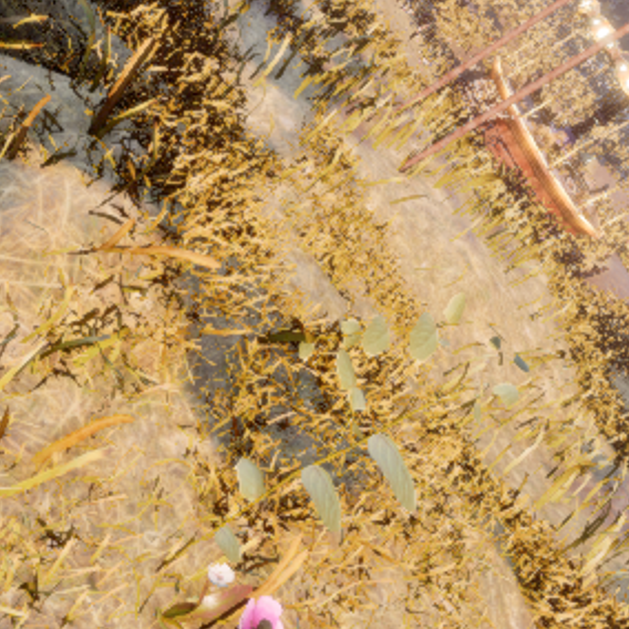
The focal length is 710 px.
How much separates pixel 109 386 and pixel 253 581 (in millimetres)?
1833

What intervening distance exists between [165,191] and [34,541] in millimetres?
2957

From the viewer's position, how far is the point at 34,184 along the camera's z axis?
5133mm

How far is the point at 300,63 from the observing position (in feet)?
43.4

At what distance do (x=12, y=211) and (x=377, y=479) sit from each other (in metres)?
3.86

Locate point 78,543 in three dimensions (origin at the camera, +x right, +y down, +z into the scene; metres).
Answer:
(-1.46, 1.40, 4.58)

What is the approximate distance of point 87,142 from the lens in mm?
5855

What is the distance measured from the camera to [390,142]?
15.1 meters

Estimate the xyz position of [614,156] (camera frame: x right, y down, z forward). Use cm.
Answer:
(1871, -999, 4289)

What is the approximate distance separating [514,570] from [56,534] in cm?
572

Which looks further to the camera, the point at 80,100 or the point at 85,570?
the point at 80,100

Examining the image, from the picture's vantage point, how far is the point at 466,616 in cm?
712

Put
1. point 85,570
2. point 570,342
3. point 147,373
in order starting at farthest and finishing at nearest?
point 570,342
point 147,373
point 85,570

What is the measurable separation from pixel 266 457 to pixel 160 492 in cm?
148

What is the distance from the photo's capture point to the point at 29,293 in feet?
16.7

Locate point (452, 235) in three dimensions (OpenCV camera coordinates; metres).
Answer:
(2.88, -1.68, 14.51)

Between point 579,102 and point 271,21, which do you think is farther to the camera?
point 579,102

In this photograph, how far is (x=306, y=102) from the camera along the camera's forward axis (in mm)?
12917

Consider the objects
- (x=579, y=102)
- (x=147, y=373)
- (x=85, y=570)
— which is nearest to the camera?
(x=85, y=570)

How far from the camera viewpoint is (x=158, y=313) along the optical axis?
5813 mm

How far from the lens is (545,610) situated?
26.9 ft

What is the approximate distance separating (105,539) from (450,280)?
10.4 meters

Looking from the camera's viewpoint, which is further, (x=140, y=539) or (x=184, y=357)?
(x=184, y=357)
